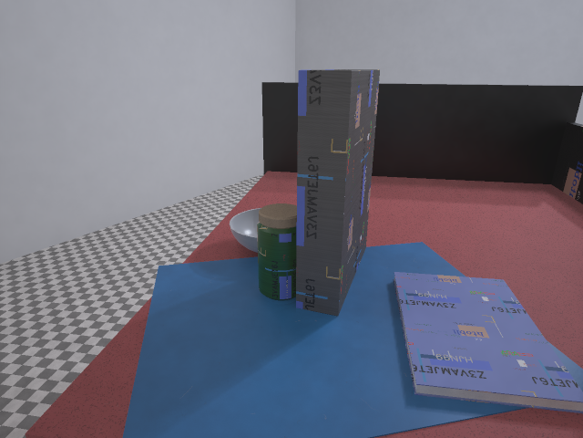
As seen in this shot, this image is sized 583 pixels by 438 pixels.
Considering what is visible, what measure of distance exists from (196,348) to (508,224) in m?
0.671

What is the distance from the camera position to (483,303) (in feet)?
1.663

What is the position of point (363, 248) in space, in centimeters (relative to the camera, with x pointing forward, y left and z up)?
(66.3, -12.1, -5.0)

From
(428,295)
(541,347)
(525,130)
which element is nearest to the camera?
(541,347)

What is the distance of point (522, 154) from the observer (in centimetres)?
106.6

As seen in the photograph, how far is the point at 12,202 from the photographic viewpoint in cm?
226.9

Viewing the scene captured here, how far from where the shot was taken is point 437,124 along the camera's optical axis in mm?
1075

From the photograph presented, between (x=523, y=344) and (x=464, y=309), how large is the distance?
0.249 ft

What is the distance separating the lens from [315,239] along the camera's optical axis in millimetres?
474

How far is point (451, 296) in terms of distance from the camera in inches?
20.58

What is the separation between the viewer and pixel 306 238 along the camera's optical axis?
0.478m

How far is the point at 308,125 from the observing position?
0.430m

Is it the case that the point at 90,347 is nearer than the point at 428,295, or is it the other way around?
the point at 428,295

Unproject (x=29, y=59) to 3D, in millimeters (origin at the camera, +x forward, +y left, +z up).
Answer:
(2197, 1455, 883)

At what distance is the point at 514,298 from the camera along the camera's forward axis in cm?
51.7

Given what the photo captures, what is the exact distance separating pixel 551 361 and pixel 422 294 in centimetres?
15.9

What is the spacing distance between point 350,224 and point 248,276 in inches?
7.30

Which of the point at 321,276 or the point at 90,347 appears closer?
the point at 321,276

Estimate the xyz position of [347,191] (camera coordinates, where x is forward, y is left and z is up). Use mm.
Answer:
(455, -65, 32)

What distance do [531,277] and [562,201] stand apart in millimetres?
466

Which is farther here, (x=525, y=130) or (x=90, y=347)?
(x=90, y=347)

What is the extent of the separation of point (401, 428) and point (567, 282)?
1.328ft

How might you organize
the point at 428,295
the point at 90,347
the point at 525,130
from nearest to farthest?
the point at 428,295 → the point at 525,130 → the point at 90,347
